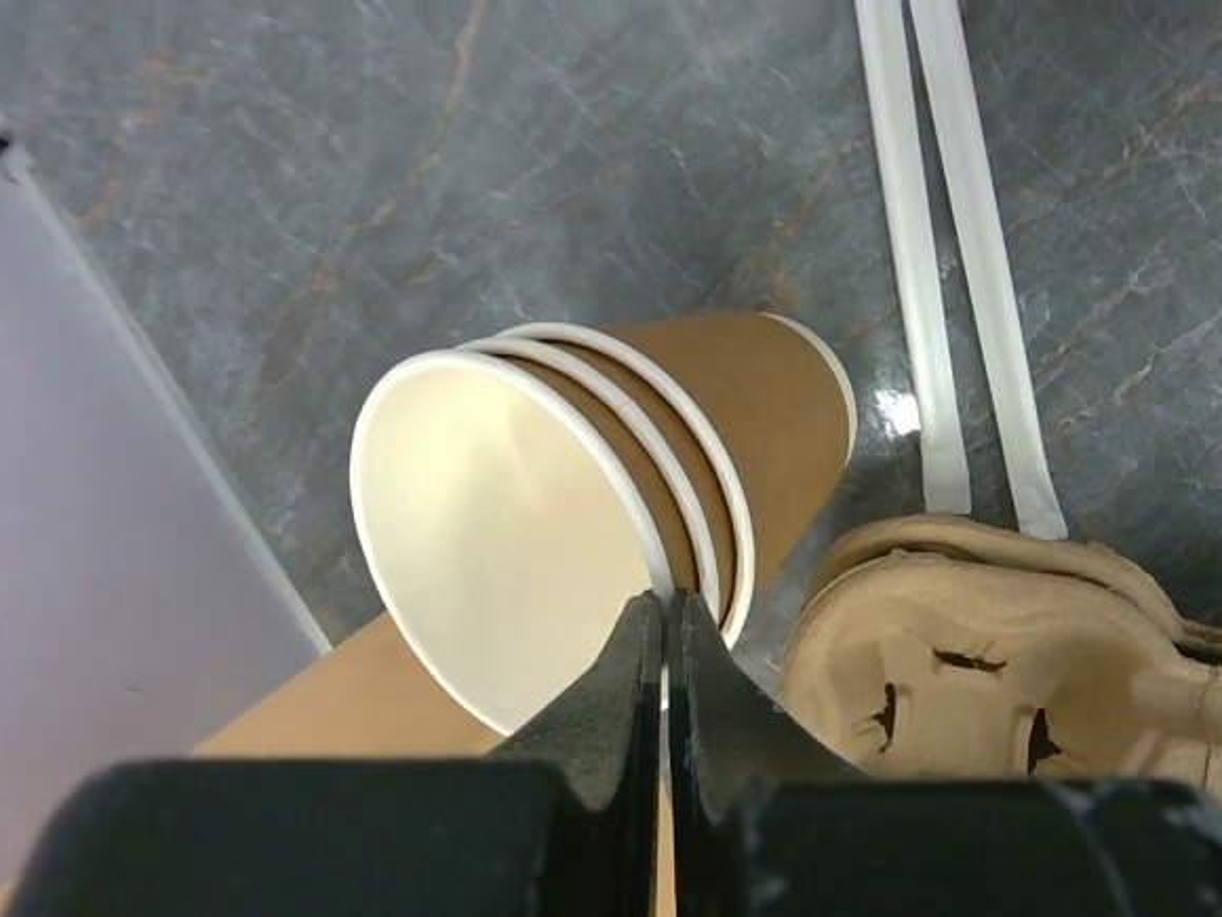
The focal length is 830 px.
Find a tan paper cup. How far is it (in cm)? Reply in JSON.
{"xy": [626, 426], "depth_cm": 15.1}
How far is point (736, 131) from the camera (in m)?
0.255
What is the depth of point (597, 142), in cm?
27.0
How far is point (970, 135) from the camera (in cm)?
23.3
